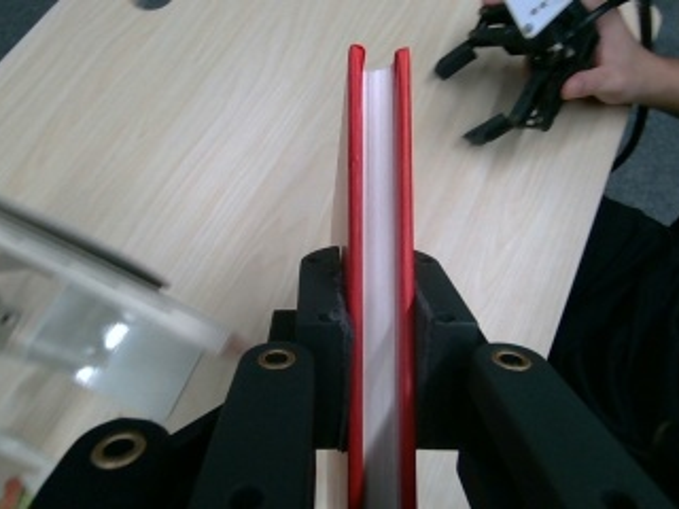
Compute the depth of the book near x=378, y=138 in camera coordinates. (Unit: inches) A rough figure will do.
roughly 4 in

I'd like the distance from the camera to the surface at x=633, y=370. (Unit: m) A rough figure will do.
roughly 0.45 m

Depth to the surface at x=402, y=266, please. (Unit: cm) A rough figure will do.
roughly 9 cm

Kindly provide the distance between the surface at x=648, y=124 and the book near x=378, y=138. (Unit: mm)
roughly 1456 mm

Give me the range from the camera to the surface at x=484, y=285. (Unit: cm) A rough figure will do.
roughly 40 cm

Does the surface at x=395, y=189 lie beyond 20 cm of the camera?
no

